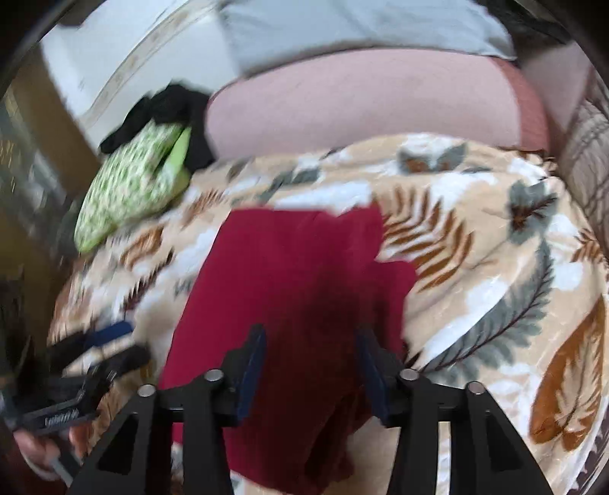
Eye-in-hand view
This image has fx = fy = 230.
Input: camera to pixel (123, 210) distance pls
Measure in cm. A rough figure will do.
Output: 43
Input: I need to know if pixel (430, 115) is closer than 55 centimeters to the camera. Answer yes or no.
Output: yes
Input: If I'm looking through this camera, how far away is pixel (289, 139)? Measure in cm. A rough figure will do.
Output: 38
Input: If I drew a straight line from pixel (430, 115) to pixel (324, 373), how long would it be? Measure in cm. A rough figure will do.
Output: 39
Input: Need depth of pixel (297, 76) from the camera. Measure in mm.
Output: 330
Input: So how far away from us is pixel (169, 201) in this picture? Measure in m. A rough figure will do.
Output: 0.50
